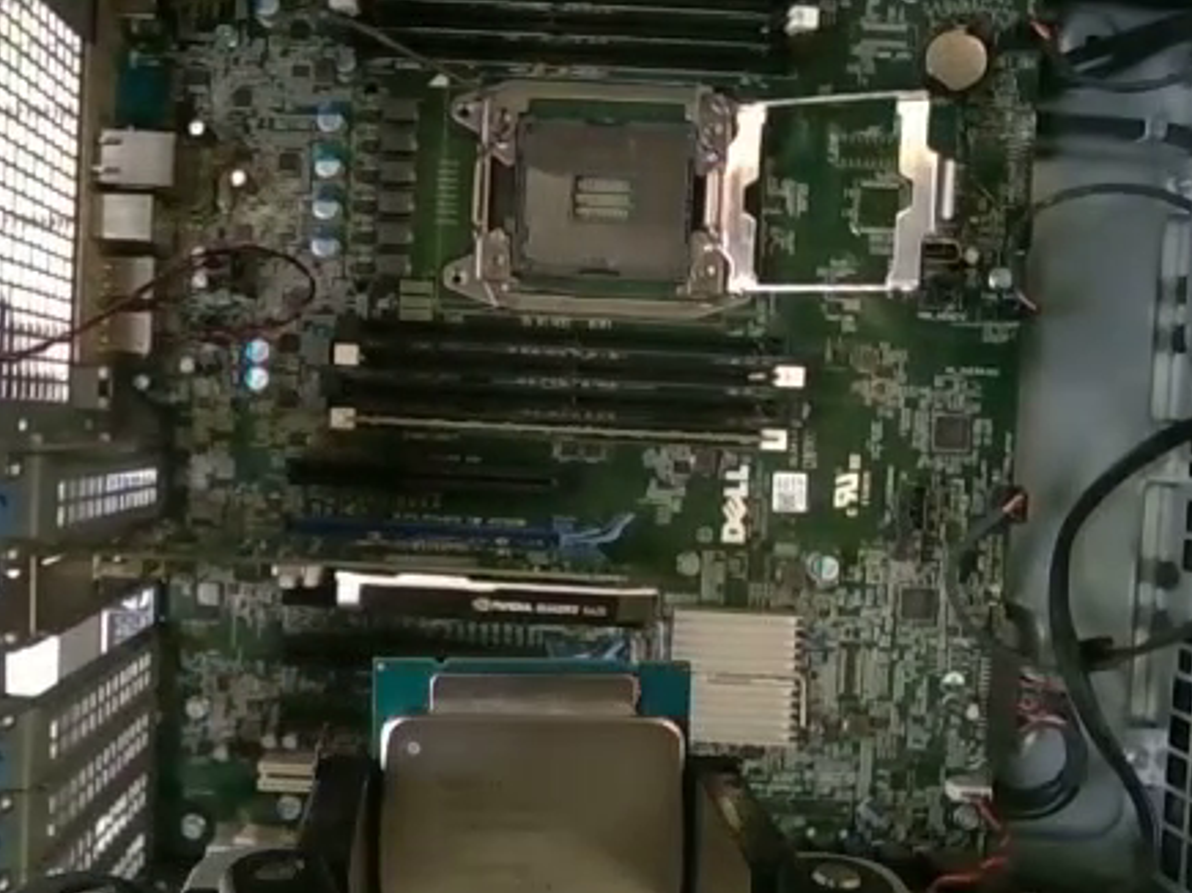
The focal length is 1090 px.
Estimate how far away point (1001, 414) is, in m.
0.364
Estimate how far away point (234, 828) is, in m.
0.374
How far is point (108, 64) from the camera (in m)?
0.342
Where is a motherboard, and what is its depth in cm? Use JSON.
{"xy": [563, 286], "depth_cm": 36.3}
